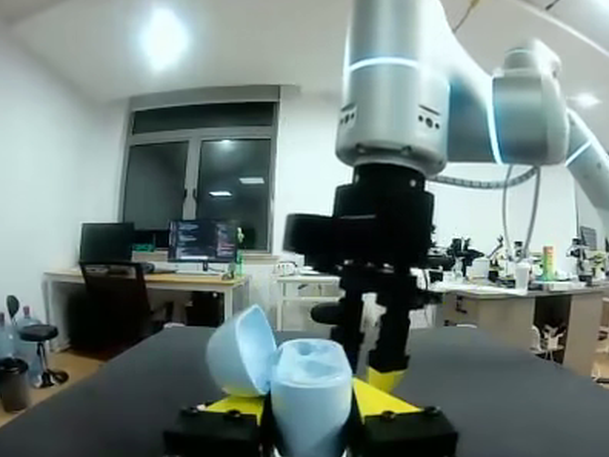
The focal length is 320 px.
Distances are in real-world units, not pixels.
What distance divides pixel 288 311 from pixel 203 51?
7.073 feet

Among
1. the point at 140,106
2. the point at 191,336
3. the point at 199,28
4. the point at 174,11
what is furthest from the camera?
the point at 140,106

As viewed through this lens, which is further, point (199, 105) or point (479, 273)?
point (199, 105)

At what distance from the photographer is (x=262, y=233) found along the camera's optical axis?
2900mm

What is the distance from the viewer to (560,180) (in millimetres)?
2710

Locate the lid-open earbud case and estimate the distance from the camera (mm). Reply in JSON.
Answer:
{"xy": [303, 382], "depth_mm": 94}

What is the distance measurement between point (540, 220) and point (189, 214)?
3483 mm

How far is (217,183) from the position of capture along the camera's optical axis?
9.652 ft

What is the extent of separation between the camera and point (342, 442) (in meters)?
0.10

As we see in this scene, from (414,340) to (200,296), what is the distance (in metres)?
1.84

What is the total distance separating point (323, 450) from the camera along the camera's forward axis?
9.2 cm

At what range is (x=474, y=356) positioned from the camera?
1.452 feet

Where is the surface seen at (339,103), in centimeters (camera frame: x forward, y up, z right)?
(288.5, 117.9, 31.9)

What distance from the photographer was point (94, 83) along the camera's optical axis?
2.31 meters

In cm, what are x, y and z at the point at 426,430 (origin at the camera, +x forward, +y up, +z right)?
(7.3, -5.6, 3.5)

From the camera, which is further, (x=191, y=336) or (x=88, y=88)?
(x=88, y=88)

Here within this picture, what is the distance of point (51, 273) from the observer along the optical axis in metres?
1.92

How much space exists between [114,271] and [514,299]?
2158 mm
